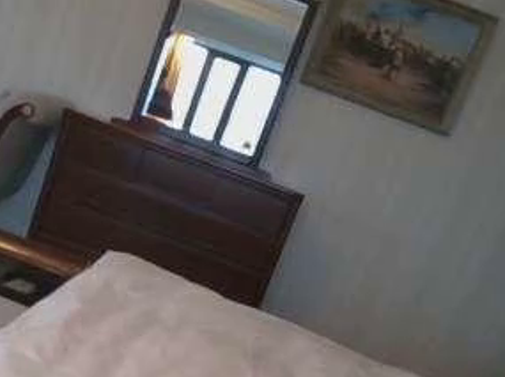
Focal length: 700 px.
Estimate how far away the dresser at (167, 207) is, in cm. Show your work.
Real size: about 113.4 cm
Edge pixels: (49, 172), (285, 242)
Apparent size = sqrt((285 - 49)^2 + (242 - 172)^2) = 246 px
Depth = focal length * real size / apparent size = 700 * 113.4 / 246 = 322.7 cm
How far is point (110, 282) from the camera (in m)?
1.53
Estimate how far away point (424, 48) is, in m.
3.44
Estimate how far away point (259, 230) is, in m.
3.22
